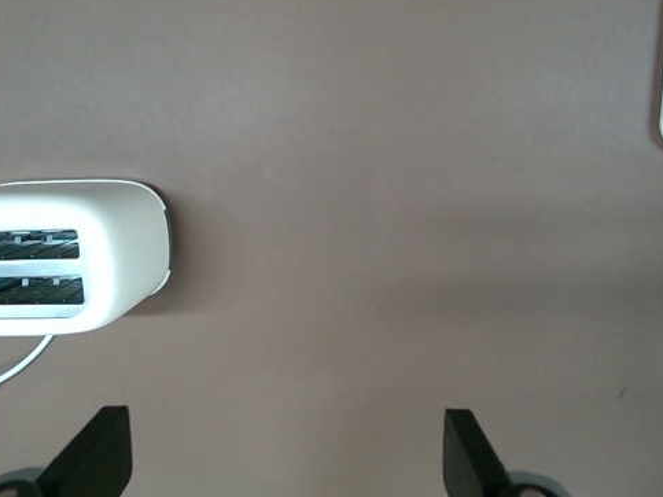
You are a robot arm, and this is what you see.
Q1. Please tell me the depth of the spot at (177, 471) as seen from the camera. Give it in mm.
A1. Approximately 673 millimeters.

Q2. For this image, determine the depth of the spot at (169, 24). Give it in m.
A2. Approximately 0.572 meters.

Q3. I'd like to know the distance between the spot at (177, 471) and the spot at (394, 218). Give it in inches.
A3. Approximately 16.5 inches.

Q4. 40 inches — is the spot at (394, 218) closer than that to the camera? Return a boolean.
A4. True

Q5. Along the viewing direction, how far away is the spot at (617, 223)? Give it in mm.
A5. Approximately 607 millimeters.

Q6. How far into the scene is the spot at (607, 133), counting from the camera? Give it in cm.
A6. Approximately 58.9 centimeters.

